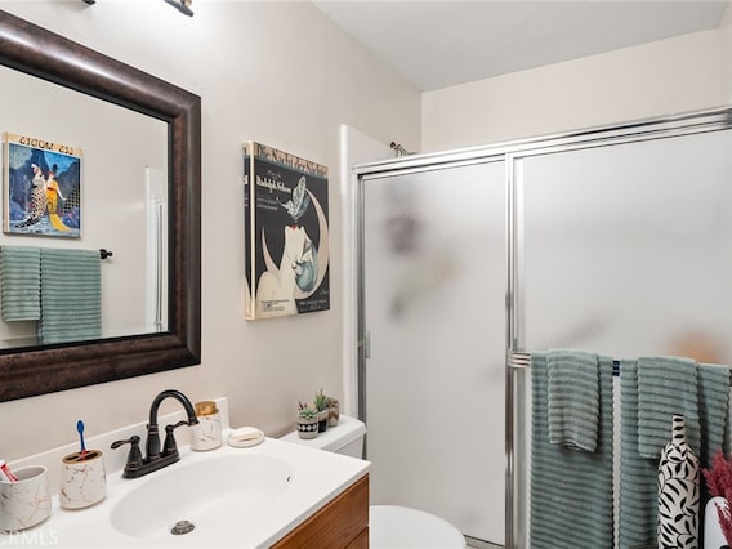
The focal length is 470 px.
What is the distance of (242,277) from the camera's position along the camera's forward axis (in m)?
1.62

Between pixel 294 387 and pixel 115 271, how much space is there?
873 mm

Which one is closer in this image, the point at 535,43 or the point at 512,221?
the point at 512,221

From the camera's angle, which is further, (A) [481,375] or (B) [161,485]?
(A) [481,375]

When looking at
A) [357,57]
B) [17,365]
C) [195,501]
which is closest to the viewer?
[17,365]

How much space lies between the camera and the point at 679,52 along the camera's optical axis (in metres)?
2.32

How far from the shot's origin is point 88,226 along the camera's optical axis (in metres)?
1.16

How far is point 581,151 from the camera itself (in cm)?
173

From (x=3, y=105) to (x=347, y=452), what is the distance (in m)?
1.54

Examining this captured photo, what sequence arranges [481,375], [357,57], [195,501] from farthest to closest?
[357,57] → [481,375] → [195,501]

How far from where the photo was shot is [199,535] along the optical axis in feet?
2.95

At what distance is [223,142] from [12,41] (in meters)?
0.62

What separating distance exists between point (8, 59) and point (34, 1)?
0.52 feet

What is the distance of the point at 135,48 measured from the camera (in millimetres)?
1279

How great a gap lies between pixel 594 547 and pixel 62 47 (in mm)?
2193

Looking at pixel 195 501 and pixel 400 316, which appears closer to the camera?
pixel 195 501

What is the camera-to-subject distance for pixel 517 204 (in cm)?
185

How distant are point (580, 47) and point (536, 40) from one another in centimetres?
26

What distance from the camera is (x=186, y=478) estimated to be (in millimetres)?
1234

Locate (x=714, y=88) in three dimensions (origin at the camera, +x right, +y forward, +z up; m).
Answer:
(1.66, 2.27, 0.88)

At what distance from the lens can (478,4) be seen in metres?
2.00

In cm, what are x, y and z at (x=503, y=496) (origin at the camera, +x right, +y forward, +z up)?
(55, 190, -89)

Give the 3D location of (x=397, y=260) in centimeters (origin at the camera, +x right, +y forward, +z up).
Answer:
(14, 216, 6)
